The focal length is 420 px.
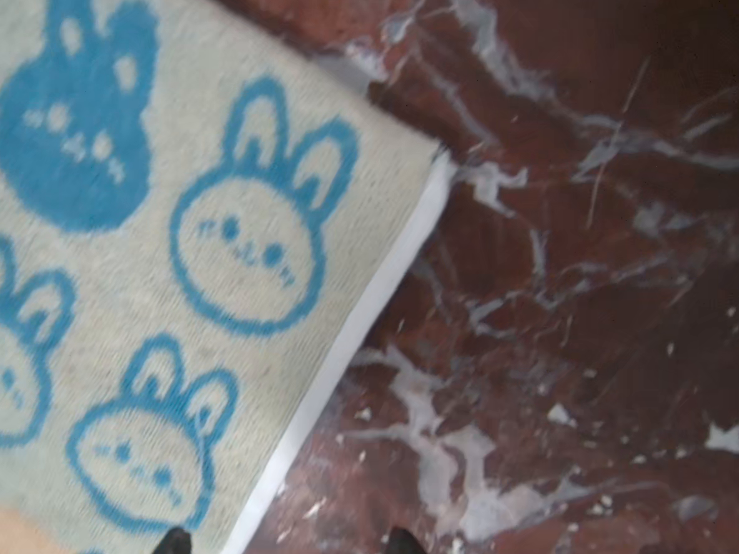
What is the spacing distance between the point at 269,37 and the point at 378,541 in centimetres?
15.6

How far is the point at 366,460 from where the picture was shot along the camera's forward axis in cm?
14.3

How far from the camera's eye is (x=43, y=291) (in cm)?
11.8

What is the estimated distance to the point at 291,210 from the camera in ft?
0.404

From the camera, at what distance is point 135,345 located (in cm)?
12.4

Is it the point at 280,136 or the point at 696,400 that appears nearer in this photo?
the point at 280,136

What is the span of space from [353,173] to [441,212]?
0.033 meters

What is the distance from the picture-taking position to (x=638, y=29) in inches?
5.43

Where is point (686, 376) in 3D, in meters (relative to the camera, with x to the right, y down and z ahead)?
(0.093, 0.029, 0.151)

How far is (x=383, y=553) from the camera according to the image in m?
0.147

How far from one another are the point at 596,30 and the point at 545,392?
9.8 centimetres

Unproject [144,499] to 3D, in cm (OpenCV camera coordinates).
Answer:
(-7.7, 7.1, 12.8)

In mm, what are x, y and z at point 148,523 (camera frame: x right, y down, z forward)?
(-76, 80, 129)

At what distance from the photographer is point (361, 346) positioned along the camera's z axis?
14.0cm

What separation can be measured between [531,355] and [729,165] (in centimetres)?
7.2

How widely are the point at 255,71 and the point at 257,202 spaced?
0.033 metres

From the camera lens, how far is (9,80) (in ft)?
0.367

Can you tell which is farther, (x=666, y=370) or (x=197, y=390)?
(x=666, y=370)

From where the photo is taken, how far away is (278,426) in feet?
0.428

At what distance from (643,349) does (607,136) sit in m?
0.061
